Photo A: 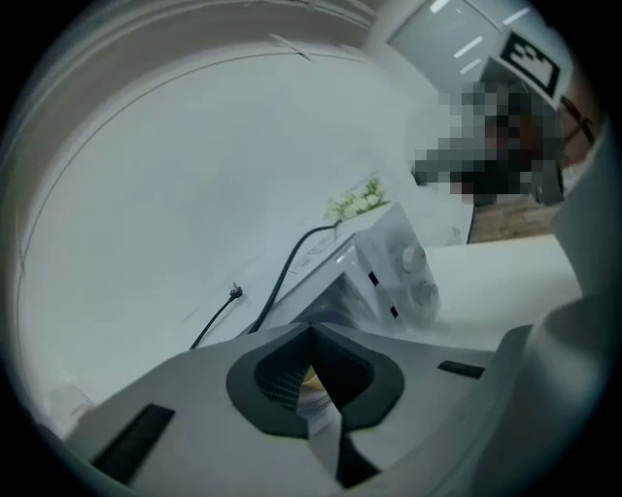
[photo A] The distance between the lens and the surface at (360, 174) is 0.627 meters.
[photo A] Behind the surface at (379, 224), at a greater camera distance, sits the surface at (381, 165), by 0.509 meters.
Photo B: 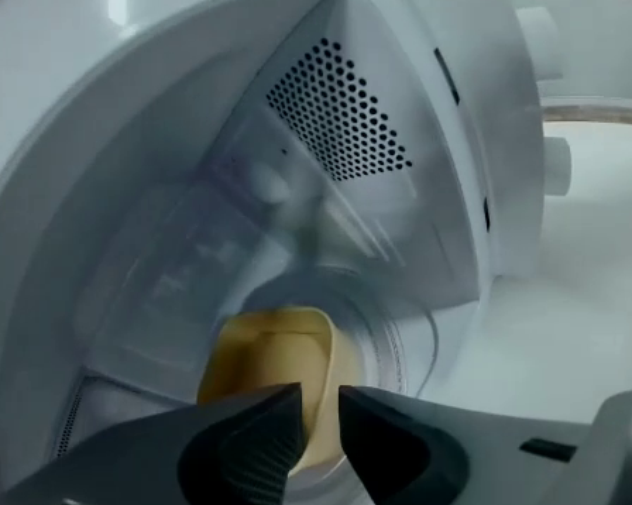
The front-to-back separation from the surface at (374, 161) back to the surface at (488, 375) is 0.026 meters.
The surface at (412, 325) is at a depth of 0.147 meters.
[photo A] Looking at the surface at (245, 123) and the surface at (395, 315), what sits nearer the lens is the surface at (395, 315).
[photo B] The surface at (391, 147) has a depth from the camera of 0.078 meters.
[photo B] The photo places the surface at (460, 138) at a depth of 0.071 meters.
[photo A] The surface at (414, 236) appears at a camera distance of 0.200 meters.
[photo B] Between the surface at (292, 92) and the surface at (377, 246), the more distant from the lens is the surface at (377, 246).
